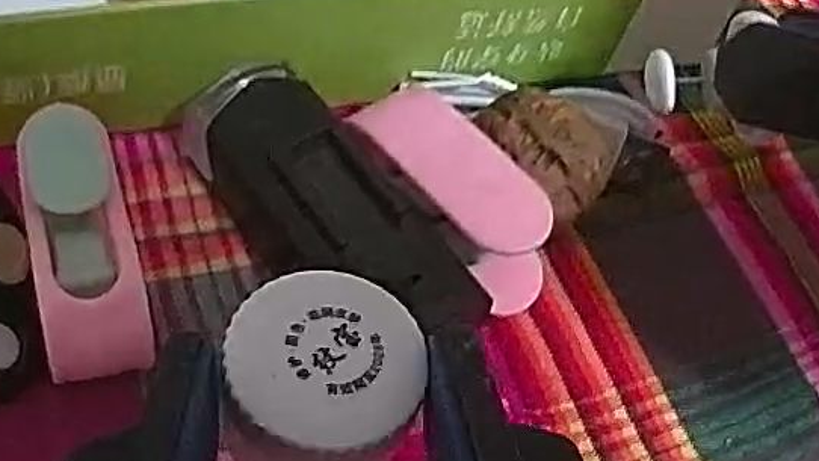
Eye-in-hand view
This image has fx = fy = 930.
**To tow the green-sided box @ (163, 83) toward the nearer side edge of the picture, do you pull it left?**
Yes

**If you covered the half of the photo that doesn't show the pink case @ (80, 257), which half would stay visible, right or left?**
Left

